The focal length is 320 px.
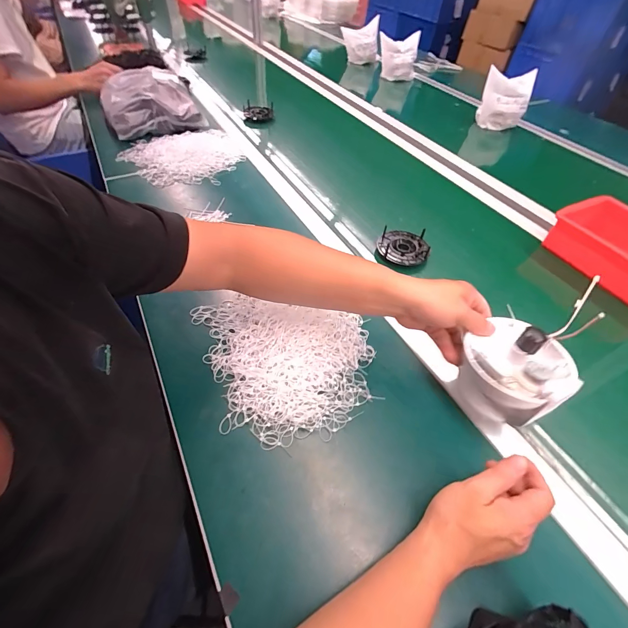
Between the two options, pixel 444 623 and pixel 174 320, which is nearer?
pixel 444 623

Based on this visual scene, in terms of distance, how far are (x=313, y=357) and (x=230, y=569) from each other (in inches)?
9.60

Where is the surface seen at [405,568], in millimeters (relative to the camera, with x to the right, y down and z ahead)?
(79, 220, 276)

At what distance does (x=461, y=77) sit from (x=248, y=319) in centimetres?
155.3

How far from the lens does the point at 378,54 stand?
1.424 m

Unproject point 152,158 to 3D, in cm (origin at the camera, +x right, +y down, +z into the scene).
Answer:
(-39.1, -37.9, 77.7)

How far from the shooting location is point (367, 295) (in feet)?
1.273

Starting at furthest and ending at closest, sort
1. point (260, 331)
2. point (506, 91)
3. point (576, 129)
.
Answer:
point (576, 129), point (506, 91), point (260, 331)

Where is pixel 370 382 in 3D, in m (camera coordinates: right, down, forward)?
(0.079, 0.097, 0.449)

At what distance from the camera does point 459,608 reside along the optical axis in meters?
0.309

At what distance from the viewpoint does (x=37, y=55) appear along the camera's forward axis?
110.8 centimetres

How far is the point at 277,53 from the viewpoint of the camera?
4.780ft

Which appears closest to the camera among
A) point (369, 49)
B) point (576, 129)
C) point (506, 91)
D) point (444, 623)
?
point (444, 623)

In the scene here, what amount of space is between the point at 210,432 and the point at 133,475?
0.115 metres

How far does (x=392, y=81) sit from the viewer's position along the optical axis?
1.368 metres

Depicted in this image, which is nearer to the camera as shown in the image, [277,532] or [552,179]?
[277,532]

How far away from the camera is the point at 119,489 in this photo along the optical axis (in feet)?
0.887

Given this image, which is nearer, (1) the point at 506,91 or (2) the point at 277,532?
(2) the point at 277,532

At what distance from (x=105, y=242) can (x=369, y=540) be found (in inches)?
15.11

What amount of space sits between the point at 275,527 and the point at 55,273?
31.4cm

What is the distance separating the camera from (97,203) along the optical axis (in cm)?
27.0

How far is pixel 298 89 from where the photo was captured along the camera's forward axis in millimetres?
1323

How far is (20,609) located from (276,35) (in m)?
2.691
